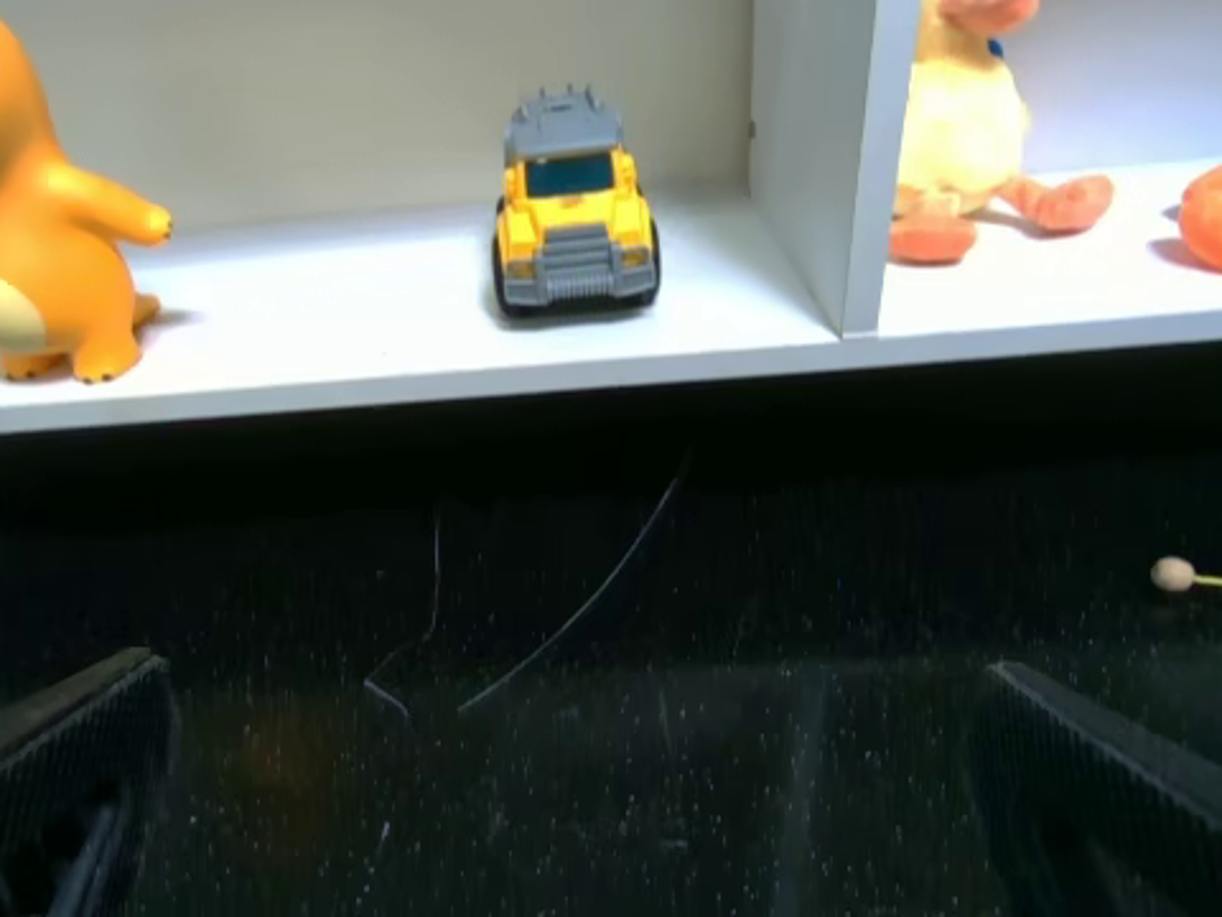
> How wide is the yellow truck near x=579, y=243 where the fingers would close on it, in metres? Leave out the unit.
0.053
> What's the z-distance of the yellow truck near x=579, y=243 from the camera, in metres? Leave out the unit.
0.296
